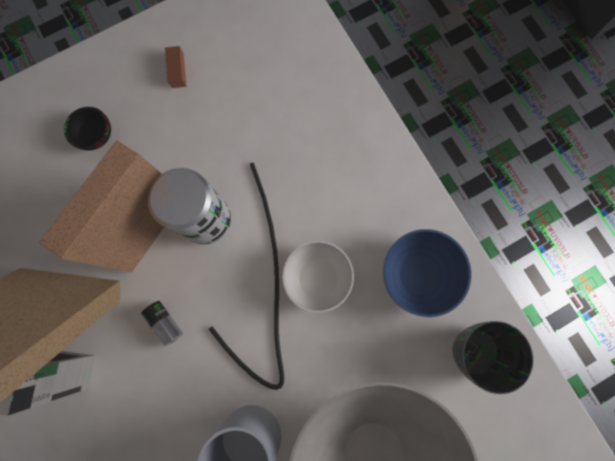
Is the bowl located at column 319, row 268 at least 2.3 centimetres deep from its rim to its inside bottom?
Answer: Yes
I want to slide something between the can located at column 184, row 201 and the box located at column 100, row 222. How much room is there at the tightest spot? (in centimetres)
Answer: 0.5
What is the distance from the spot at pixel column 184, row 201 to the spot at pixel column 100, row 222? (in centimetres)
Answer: 8.1
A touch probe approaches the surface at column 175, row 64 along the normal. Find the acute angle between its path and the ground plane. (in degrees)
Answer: 90
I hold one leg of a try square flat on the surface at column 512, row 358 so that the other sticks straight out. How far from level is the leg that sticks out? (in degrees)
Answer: 8
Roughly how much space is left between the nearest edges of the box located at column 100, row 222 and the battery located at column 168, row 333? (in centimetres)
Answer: 5.2
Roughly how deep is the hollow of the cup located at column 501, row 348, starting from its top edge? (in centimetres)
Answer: 7.5
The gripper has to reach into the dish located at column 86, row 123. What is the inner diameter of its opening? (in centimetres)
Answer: 5.0
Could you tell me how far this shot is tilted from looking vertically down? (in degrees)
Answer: 10
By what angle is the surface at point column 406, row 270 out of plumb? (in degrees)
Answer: 90
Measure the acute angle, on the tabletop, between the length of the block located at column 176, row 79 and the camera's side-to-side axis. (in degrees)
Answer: 83
